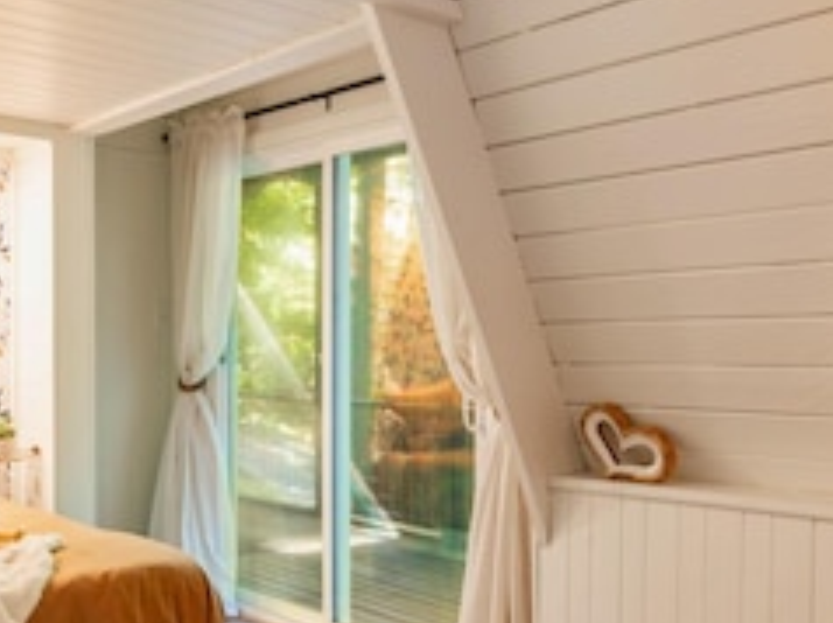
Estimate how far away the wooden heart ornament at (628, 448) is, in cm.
285.4
